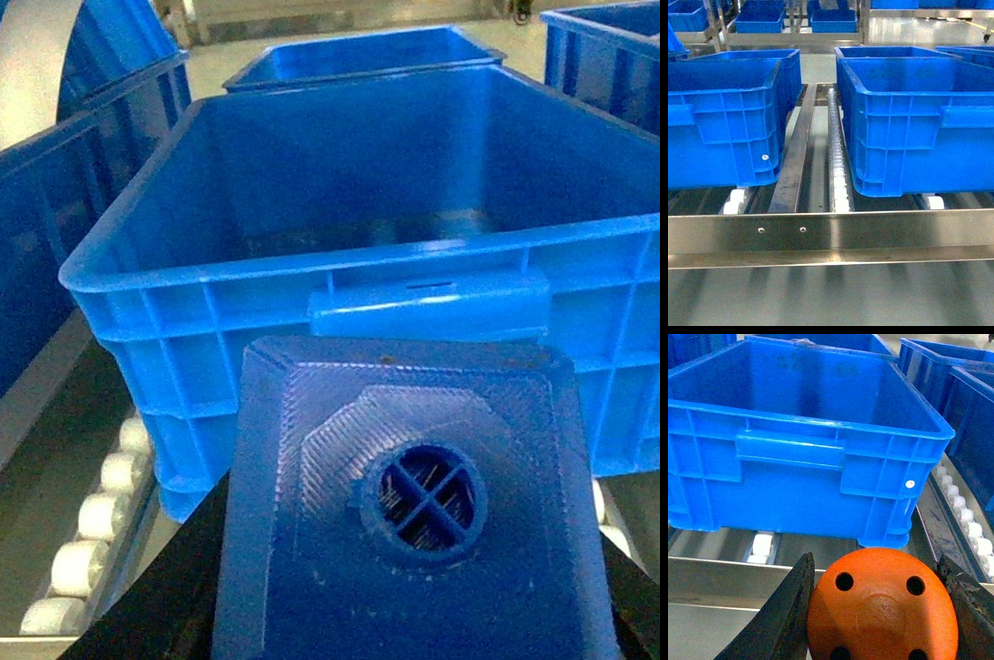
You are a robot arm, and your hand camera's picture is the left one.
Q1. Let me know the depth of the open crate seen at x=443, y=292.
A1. It's about 23.6 centimetres away.

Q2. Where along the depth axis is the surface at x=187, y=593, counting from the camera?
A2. Maybe 6.3 centimetres.

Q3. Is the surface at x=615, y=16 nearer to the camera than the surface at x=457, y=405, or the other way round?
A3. It's the surface at x=457, y=405.

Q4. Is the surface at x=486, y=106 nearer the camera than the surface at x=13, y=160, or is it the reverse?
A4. The surface at x=13, y=160 sits closer.

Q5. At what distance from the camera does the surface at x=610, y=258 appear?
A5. Maybe 24.2 centimetres.

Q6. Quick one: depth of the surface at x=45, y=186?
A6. I'd estimate 52.1 centimetres.

